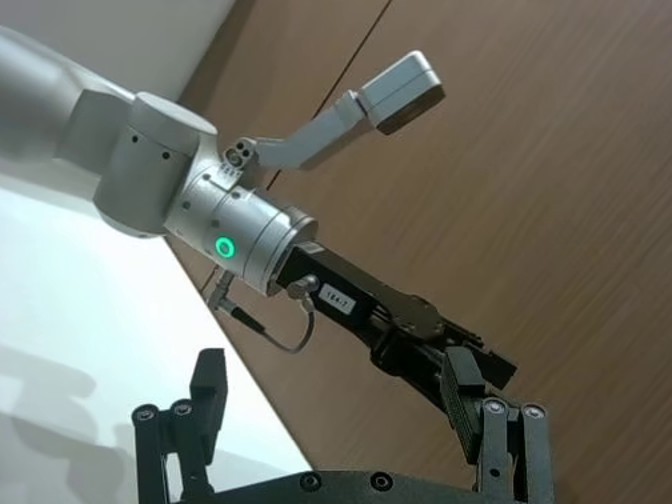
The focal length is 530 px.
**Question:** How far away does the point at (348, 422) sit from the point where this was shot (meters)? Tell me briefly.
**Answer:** Along the camera's viewing axis, the point at (348, 422) is 0.559m out.

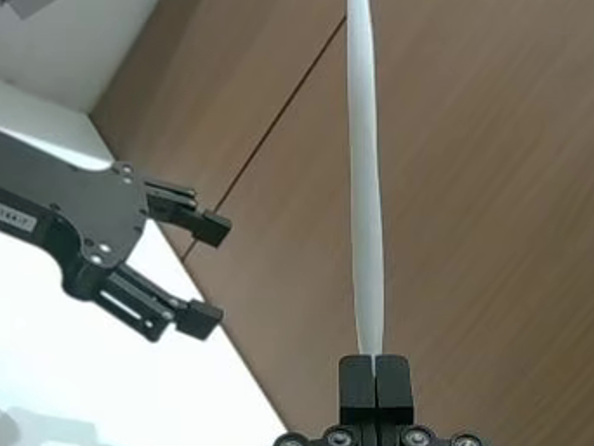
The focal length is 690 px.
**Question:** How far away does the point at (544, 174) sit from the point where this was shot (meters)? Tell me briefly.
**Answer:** Along the camera's viewing axis, the point at (544, 174) is 0.507m out.

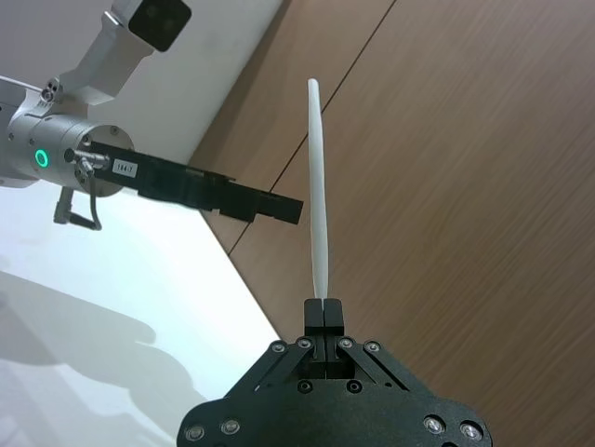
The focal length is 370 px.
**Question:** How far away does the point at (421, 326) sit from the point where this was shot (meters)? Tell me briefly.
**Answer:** Along the camera's viewing axis, the point at (421, 326) is 0.471m out.

